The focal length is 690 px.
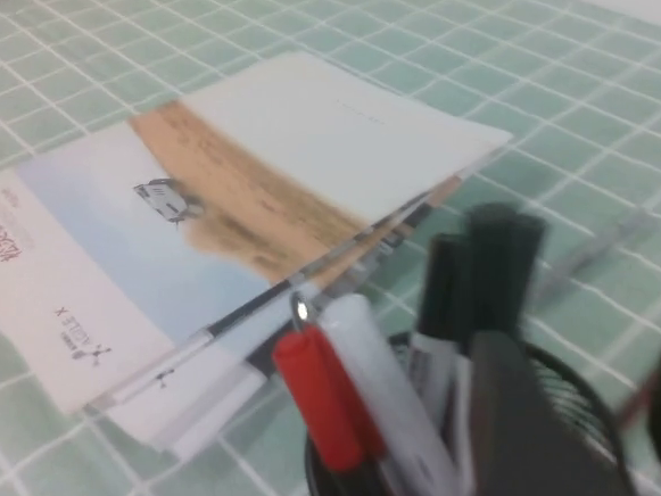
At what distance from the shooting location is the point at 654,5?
55.2cm

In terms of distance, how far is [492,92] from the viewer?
0.490 meters

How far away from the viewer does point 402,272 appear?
37.4 centimetres

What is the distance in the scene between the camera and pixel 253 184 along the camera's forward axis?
1.253 feet

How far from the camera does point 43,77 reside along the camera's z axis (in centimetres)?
53.7

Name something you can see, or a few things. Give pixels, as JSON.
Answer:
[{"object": "black caps", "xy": [496, 249]}]

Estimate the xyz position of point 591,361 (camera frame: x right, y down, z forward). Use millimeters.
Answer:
(121, 53, 325)

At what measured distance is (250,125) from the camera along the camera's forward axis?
42.8 centimetres

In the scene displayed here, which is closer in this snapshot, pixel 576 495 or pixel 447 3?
pixel 576 495

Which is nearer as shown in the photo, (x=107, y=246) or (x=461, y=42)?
(x=107, y=246)

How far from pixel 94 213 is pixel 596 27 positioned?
1.350 feet

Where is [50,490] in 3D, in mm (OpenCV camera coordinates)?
(-119, 104, 292)

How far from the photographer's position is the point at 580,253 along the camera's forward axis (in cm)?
37.6

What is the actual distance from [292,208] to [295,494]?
0.478 ft

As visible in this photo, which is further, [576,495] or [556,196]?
[556,196]

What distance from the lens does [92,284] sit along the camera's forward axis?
1.089 feet

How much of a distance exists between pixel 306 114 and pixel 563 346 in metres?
0.211

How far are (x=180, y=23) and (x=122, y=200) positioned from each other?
0.274m
